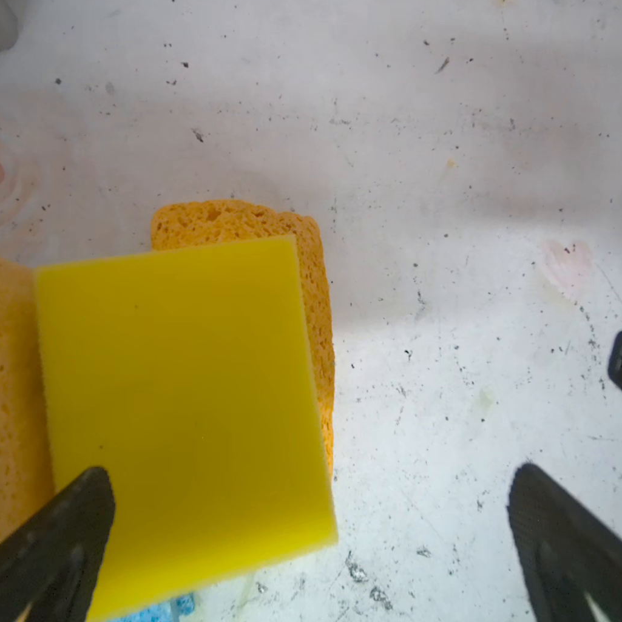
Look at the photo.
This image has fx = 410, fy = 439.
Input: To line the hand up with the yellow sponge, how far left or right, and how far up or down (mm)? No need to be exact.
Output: left: 33 millimetres, up: 5 millimetres
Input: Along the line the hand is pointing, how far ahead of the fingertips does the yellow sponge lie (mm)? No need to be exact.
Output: ~23 millimetres
